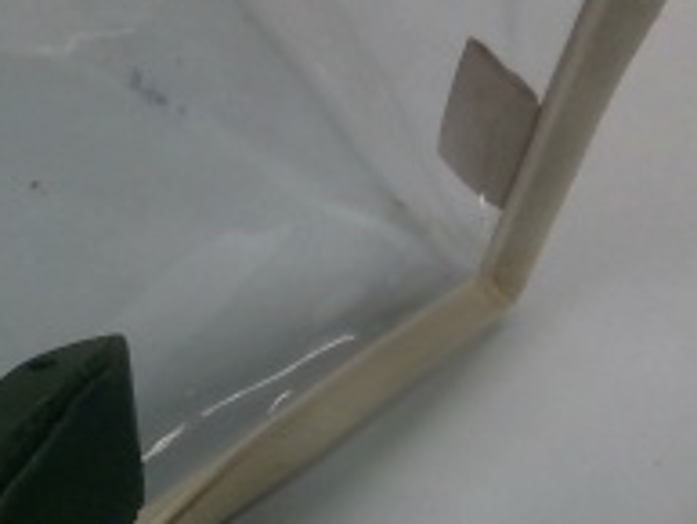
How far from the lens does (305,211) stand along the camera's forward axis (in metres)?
0.179

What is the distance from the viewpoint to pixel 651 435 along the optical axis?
0.567 feet

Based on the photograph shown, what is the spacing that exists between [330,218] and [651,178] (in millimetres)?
94

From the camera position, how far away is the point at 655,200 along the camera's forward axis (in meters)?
0.208

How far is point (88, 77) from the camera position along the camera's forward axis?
0.604 feet

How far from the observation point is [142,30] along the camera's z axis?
194mm

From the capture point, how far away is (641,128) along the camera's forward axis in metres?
0.220

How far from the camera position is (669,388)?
0.591 ft

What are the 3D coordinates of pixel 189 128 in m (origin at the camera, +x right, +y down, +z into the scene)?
(-0.036, -0.030, 0.183)

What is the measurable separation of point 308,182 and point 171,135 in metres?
0.032

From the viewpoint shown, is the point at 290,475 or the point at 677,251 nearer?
the point at 290,475

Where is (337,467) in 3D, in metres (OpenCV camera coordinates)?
(-0.002, 0.041, 0.152)

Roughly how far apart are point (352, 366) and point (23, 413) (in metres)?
0.087

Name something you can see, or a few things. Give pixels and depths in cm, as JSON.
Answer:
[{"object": "small tag", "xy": [489, 124], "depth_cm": 14.3}]

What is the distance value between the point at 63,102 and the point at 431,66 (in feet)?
0.303

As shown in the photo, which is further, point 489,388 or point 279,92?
point 279,92

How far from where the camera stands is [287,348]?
16.2 centimetres

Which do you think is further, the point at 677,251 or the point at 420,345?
the point at 677,251
